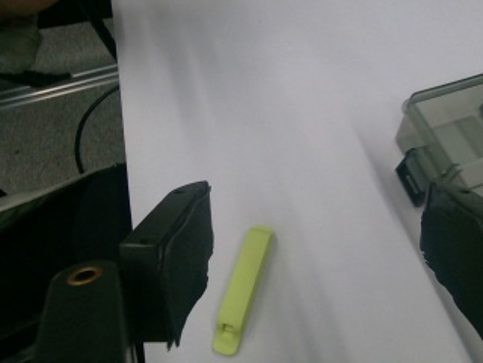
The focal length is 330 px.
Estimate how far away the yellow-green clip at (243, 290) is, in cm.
17.1
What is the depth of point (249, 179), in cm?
20.9
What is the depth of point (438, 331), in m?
0.166
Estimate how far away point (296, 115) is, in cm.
22.9
